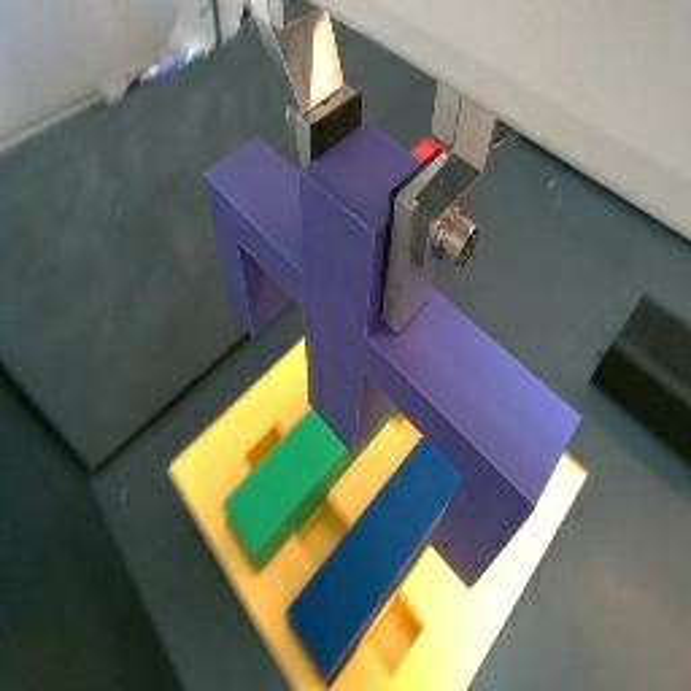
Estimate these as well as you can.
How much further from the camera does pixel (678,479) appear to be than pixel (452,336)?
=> 22.8 cm
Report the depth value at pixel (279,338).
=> 45.8 cm
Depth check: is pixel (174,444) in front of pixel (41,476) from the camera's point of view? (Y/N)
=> N
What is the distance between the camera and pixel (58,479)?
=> 33.3 cm
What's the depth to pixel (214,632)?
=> 32.3 cm
